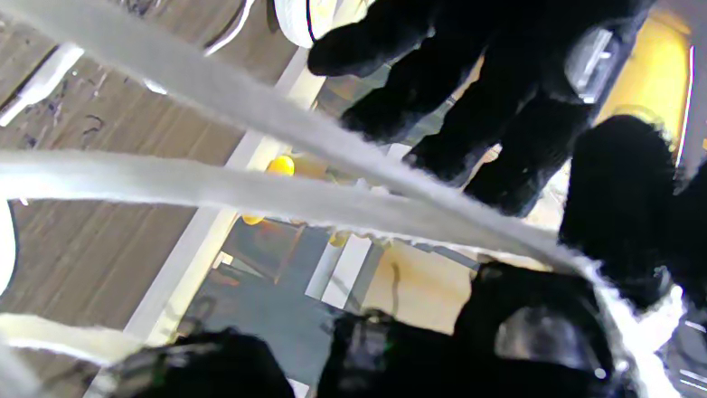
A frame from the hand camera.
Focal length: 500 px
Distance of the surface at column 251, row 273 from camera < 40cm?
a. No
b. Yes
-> a
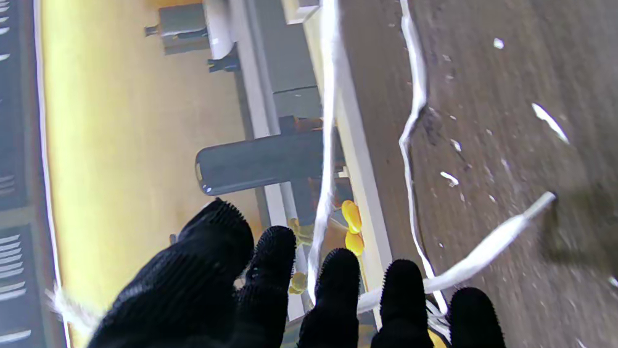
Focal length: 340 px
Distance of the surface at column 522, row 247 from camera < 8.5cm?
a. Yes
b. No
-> b
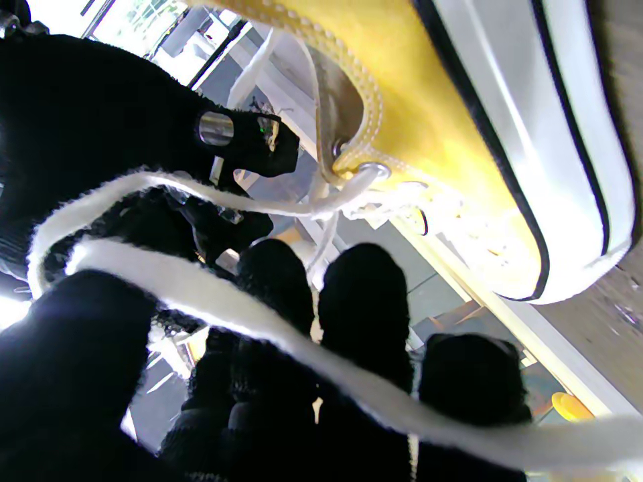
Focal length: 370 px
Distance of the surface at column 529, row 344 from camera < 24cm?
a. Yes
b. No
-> b
